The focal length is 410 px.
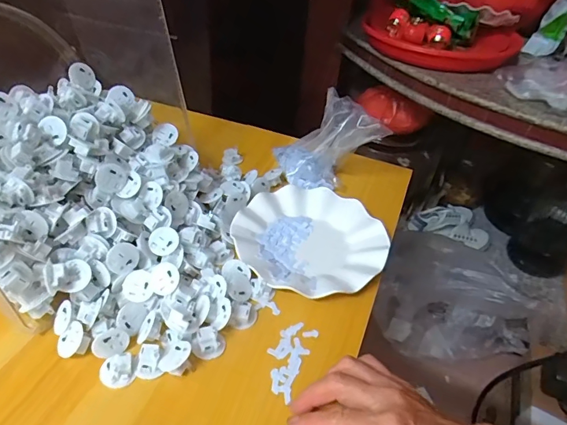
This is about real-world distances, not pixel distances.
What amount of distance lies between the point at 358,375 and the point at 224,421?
12.2 centimetres

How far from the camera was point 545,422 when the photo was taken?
2.093 feet

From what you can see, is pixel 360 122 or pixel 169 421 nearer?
pixel 169 421

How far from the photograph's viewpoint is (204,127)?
30.70 inches

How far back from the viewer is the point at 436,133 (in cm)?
111.5

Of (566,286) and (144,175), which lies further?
(566,286)

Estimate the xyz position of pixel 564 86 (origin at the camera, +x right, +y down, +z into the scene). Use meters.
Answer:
(0.488, -0.218, 0.733)

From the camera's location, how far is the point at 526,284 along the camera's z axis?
46.02 inches

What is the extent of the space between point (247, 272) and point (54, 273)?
19.2cm

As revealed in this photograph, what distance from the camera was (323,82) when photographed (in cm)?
128.5

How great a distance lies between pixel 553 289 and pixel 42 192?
1275 mm

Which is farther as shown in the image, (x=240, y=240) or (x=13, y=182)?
(x=240, y=240)

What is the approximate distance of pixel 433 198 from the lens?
1385 mm

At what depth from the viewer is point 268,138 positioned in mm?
750

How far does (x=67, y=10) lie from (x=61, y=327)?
1.957ft

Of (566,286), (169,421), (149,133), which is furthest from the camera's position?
(566,286)

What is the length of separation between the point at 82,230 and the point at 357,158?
0.432 m

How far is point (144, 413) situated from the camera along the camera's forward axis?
34.8cm

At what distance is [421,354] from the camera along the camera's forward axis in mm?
1023

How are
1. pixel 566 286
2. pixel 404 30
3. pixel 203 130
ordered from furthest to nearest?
pixel 566 286
pixel 404 30
pixel 203 130

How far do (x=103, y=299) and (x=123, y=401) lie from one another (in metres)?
0.098

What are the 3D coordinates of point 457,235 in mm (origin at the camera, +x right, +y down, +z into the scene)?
(495, 65, 1192)

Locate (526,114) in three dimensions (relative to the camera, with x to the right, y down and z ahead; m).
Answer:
(0.442, -0.179, 0.766)
